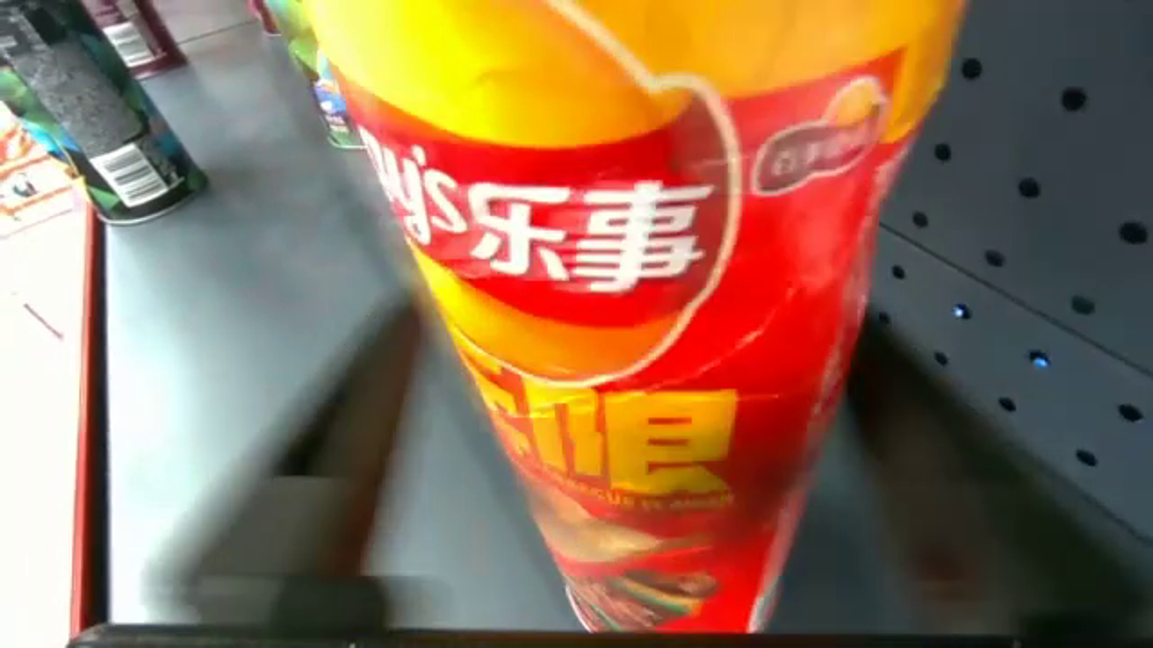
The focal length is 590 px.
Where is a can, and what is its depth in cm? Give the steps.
Location: (74, 96)
Opposite edges: (41, 140), (131, 74)
Span in pixels = √((131 − 41)² + (140 − 74)²) = 112 px
True span ≈ 6.0 cm
Depth = focal length × true span ÷ span in pixels = 590 × 6.0 ÷ 112 = 31.6 cm
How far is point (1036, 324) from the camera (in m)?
0.17
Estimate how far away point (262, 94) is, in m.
0.50
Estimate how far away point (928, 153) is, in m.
0.18
